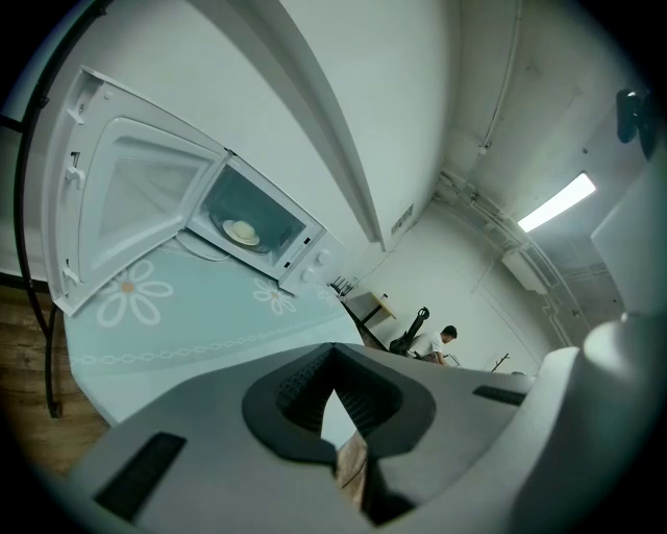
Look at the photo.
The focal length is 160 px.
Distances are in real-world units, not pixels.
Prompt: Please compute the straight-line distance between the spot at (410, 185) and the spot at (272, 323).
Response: 6.8 ft

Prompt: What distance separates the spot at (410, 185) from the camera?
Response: 5.6 ft

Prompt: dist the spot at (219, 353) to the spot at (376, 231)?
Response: 7.4 ft

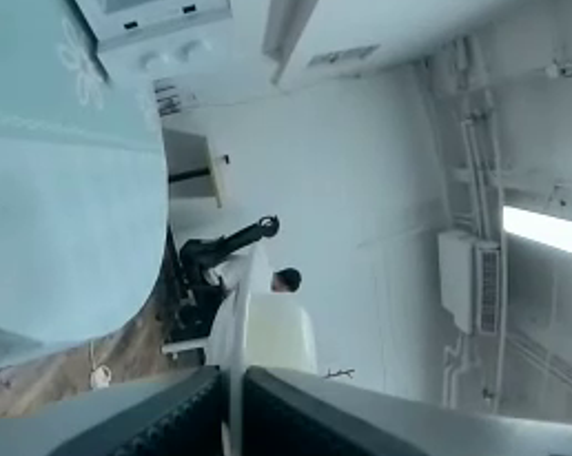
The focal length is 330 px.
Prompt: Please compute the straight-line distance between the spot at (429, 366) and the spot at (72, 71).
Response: 14.7 ft

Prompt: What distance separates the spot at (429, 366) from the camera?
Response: 12.8 ft

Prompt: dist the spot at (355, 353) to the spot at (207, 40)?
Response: 12.3 ft

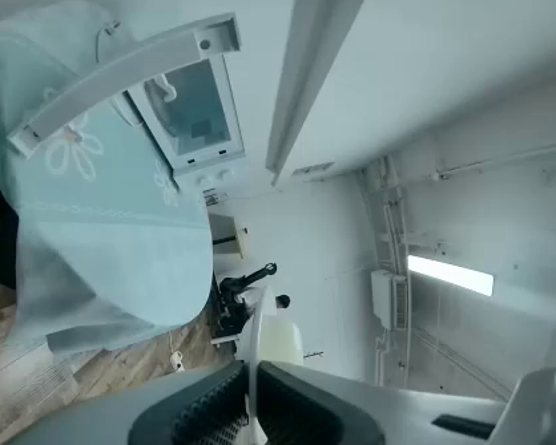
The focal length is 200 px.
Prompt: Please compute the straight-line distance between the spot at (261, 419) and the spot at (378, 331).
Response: 14.5 ft

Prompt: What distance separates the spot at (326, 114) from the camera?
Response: 4.5 ft

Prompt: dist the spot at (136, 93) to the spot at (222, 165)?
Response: 1.1 ft

